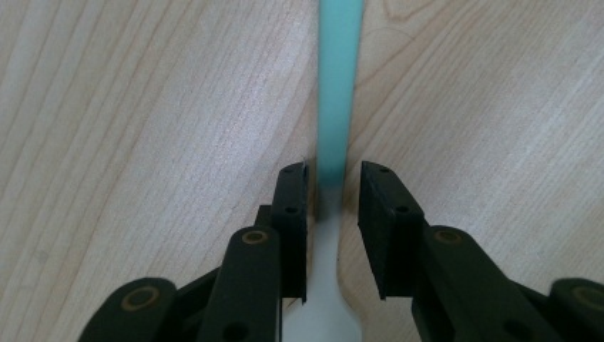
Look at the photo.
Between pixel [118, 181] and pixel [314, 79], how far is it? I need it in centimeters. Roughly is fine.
about 8 cm
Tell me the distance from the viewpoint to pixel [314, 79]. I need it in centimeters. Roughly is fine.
about 11 cm
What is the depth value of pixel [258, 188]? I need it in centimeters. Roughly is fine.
about 12 cm
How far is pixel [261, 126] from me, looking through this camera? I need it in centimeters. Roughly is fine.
about 11 cm
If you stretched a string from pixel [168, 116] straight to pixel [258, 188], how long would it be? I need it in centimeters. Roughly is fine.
about 4 cm
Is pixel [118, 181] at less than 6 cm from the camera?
no
